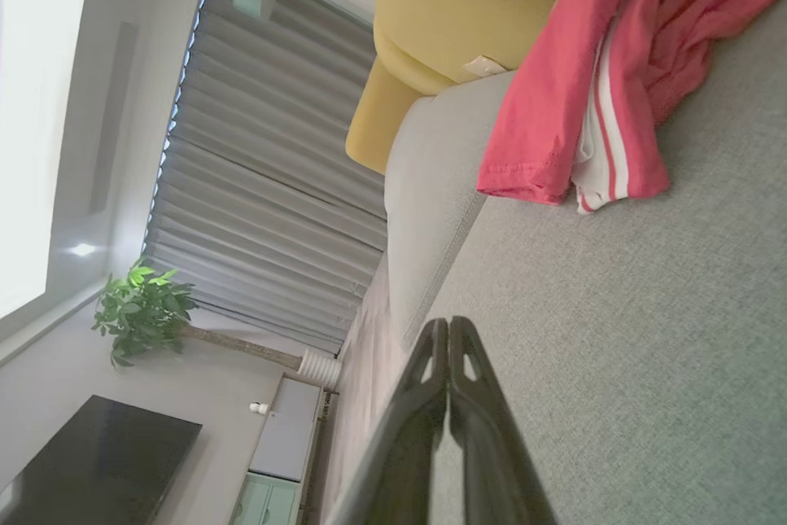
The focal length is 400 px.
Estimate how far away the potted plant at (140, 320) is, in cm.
312.9
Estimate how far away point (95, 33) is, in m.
2.513
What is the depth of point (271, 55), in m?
3.241
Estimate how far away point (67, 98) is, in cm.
249.0
